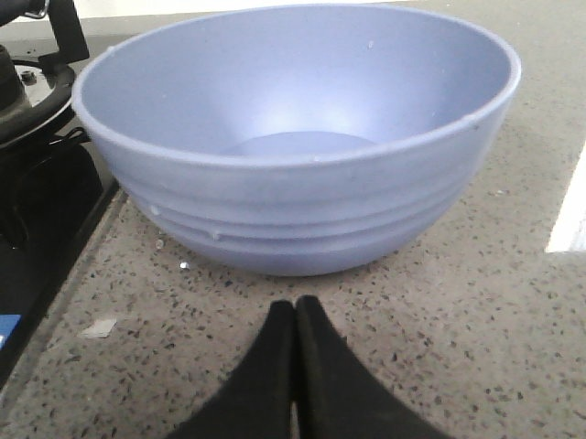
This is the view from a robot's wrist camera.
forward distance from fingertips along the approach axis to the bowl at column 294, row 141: 13.6 centimeters.
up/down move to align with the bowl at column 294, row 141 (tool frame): Up: 2.2 centimeters.
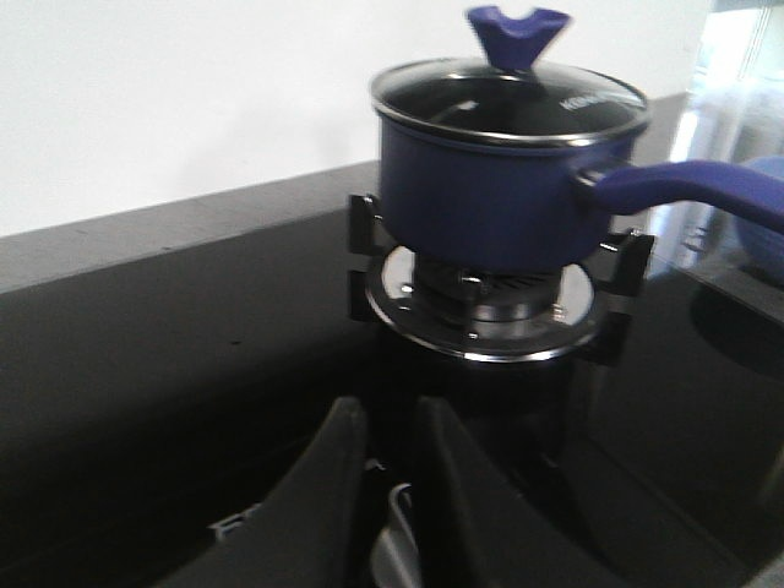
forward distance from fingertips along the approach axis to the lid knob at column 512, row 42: 25.4 centimeters.
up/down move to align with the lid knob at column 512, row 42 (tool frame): Up: 7.2 centimeters.
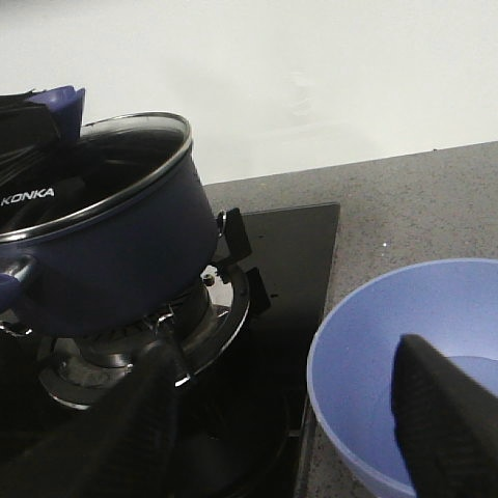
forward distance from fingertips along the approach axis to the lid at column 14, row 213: 20.1 centimeters.
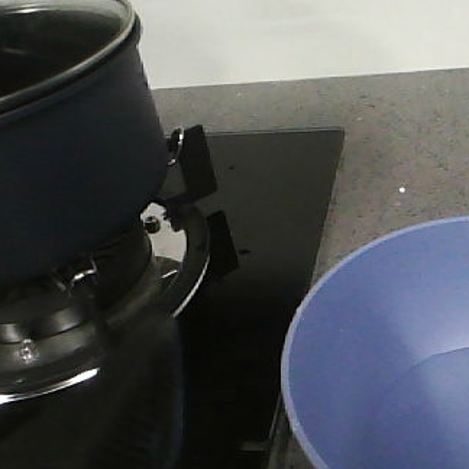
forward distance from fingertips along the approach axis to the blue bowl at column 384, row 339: 17.0 centimeters.
